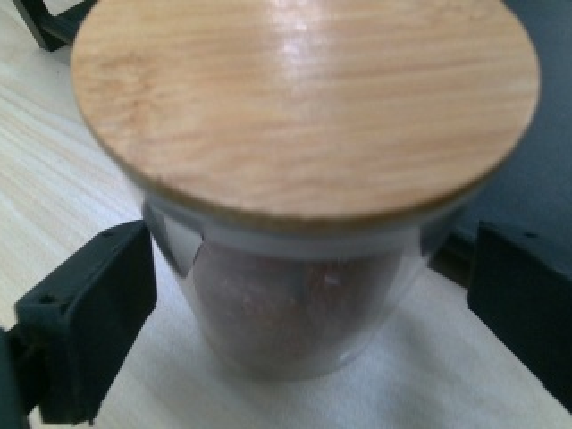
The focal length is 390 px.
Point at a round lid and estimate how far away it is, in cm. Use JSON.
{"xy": [304, 115], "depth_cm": 4.9}
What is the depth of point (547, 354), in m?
0.069
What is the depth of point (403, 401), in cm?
10.9
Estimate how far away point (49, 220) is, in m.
0.143
